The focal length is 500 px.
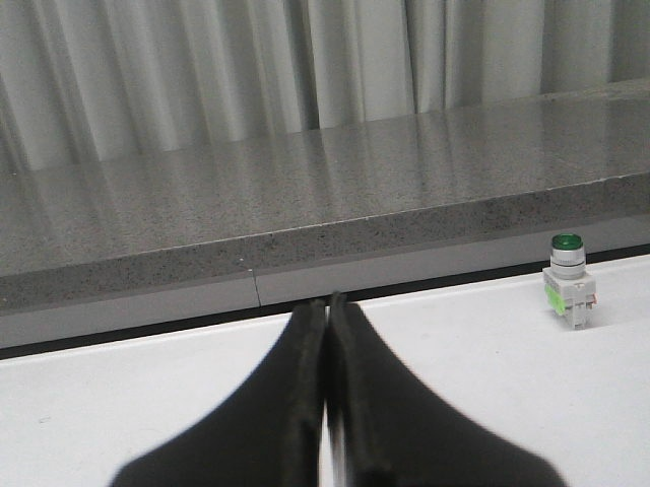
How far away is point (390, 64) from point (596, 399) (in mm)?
843

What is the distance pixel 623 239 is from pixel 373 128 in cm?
56.2

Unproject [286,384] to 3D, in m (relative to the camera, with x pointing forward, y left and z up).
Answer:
(0.082, 0.006, -0.027)

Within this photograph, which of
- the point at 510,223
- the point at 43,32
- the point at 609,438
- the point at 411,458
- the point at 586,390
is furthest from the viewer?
the point at 43,32

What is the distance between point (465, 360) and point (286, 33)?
2.662ft

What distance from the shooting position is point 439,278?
21.68 inches

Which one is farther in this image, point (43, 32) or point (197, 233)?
point (43, 32)

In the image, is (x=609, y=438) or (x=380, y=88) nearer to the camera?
(x=609, y=438)

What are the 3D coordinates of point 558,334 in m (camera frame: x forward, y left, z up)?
(0.439, -0.203, -0.099)

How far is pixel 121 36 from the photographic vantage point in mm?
1038

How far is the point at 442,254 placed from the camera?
1.750ft

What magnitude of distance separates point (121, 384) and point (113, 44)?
825 millimetres

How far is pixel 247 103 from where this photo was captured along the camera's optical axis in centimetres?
109.3

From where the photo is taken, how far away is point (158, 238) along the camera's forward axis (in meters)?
0.542

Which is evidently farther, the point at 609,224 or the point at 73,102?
the point at 73,102

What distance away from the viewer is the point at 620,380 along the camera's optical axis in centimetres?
37.5

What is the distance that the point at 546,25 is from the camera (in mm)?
1102

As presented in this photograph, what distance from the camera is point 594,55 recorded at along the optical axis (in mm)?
1135

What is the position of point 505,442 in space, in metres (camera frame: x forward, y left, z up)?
(0.066, -0.023, -0.029)

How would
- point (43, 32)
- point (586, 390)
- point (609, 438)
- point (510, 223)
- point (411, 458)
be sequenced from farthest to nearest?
point (43, 32), point (510, 223), point (586, 390), point (609, 438), point (411, 458)

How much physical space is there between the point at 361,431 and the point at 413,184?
54.5 cm

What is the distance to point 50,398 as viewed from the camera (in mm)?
460

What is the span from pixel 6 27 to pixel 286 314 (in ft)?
2.956
